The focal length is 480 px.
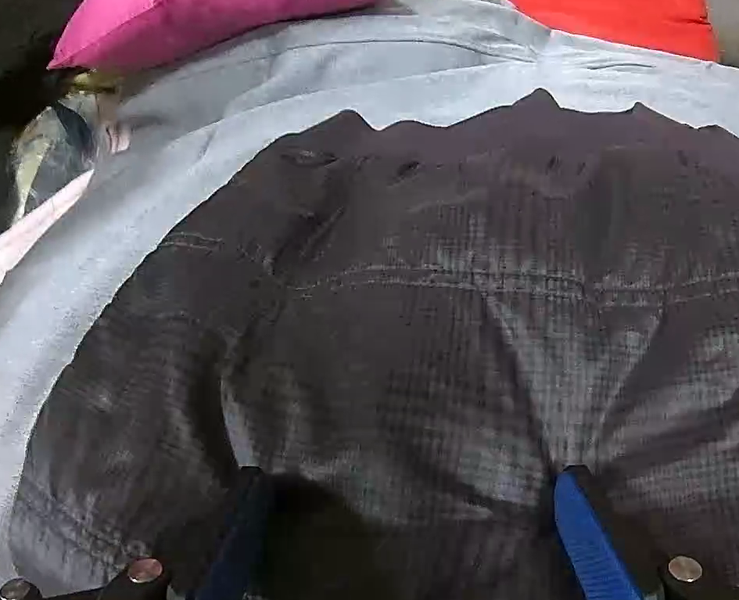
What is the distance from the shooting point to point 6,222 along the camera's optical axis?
40.5 centimetres

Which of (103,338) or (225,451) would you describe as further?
(103,338)

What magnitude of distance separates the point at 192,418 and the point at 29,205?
459mm

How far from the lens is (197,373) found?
0.135m

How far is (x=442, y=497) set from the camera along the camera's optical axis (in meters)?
0.100

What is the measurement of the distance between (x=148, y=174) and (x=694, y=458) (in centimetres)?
44.6

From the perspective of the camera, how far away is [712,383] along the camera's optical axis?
0.327 ft

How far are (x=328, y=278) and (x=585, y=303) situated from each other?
84 mm

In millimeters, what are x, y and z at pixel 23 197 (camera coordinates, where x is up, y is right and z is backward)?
(121, -377, -418)

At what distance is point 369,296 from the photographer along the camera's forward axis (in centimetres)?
15.2

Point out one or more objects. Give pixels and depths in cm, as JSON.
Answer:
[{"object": "grey sheet", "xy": [22, 314], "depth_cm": 28.0}, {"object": "dark garment", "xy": [569, 321], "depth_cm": 12.7}]

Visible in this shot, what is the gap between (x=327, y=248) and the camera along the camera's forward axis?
0.181m

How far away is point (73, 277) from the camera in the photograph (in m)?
0.280

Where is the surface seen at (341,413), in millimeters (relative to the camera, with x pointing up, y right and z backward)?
(-28, -7, -118)

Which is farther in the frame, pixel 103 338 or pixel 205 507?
pixel 103 338

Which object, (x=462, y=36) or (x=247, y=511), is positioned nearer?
(x=247, y=511)

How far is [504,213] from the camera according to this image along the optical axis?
0.550 feet

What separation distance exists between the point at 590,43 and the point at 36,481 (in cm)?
67.5
